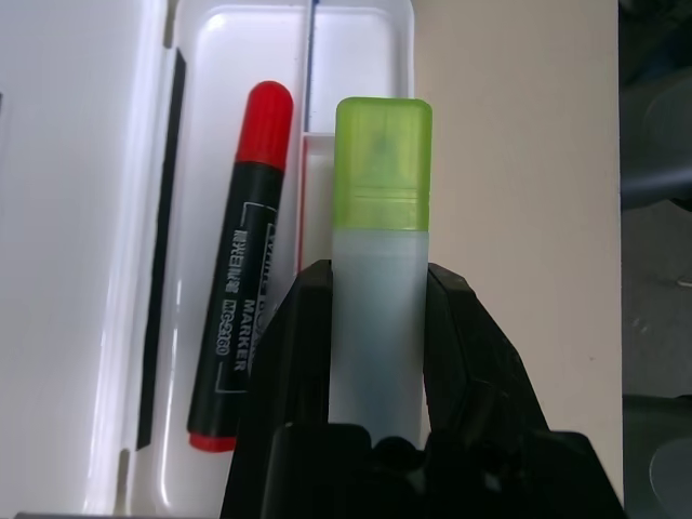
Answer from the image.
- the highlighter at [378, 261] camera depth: 4.2 inches.
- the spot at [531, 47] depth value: 6.5 inches.
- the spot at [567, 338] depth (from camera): 5.8 inches.
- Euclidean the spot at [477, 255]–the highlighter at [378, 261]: 2.3 inches.
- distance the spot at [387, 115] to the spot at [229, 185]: 2.6 inches.
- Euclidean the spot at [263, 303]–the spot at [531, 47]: 5.5 inches.
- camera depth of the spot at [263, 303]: 5.6 inches.
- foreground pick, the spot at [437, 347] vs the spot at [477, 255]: The spot at [437, 347].
